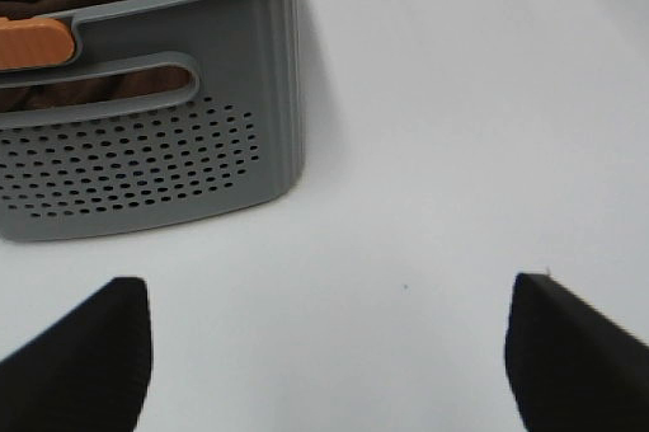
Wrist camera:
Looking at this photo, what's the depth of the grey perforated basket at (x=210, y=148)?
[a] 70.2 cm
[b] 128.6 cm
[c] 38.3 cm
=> [c] 38.3 cm
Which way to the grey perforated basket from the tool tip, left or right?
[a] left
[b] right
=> [a] left
